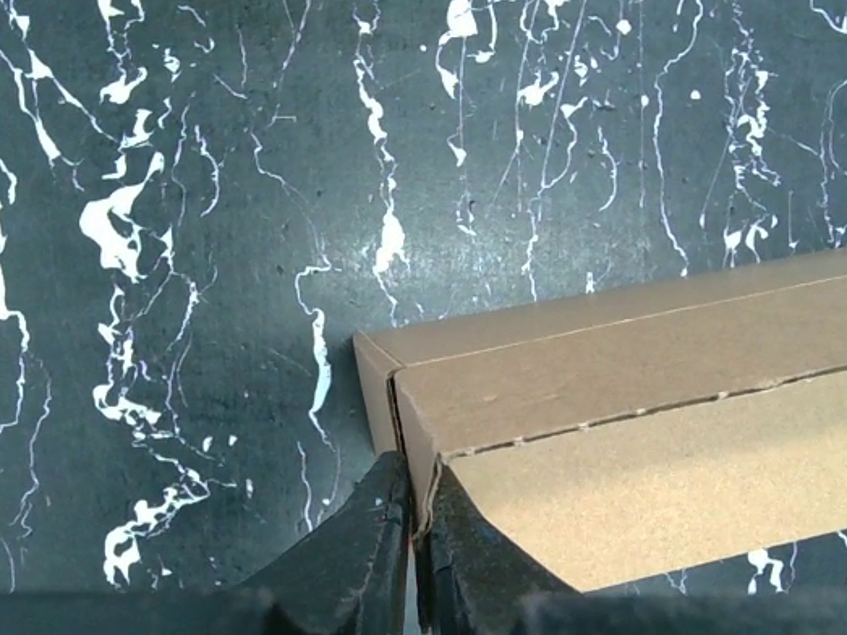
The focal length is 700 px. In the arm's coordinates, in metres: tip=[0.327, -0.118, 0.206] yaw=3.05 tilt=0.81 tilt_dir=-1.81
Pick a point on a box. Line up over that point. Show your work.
Box: pixel (684, 421)
Going straight down, the gripper lands at: (359, 394)
Gap right in the image: about 0.063 m
Gap up in the image: about 0.010 m (measured parallel to the ground, though from here the point appears below the landing spot)
Image right, in the arm's axes = (cos(yaw), sin(yaw)) = (cos(3.05), sin(3.05)) = (-0.996, 0.091)
Image up, in the arm's axes = (-sin(yaw), cos(yaw)) = (-0.091, -0.996)
Move = gap right * image right + gap up * image up = 0.063 * (-0.996, 0.091) + 0.010 * (-0.091, -0.996) = (-0.064, -0.004) m
Target = tip + move = (0.327, -0.118) + (-0.064, -0.004) = (0.263, -0.122) m
Distance to move = sqrt((-0.064)^2 + (-0.004)^2) = 0.064 m
Lined up to begin with (within 0.02 m)? 0.064 >= 0.02, so no
